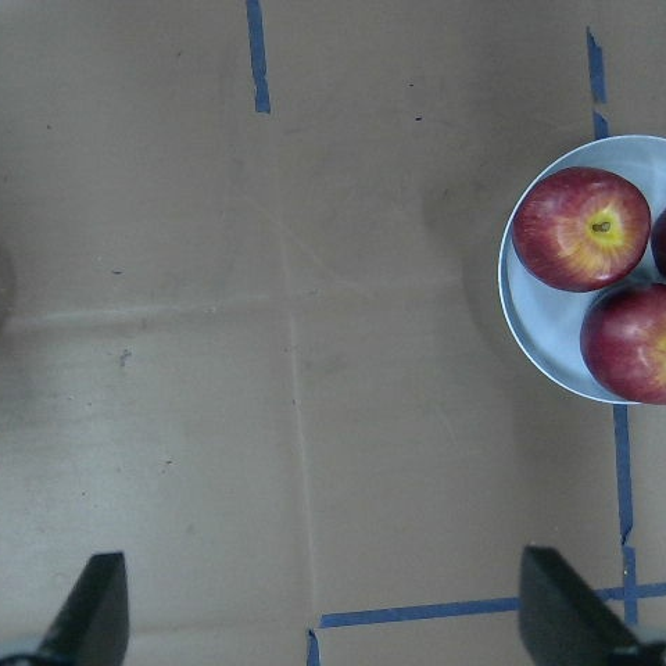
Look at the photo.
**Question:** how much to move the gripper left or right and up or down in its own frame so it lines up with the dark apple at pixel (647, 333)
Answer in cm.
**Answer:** Shift 21.3 cm to the right and 3.7 cm up.

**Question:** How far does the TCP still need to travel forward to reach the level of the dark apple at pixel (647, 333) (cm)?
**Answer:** It's 23.0 cm.

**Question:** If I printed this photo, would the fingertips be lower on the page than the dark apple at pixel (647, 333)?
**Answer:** Yes.

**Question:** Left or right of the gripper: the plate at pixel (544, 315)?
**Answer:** Right, I think.

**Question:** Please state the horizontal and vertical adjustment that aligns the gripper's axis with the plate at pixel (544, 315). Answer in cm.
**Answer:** Aligning the claw with the plate at pixel (544, 315) in the tool frame takes 17.5 cm to the right and 4.4 cm up.

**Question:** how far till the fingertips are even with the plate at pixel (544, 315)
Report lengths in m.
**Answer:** Estimated 0.287 m.

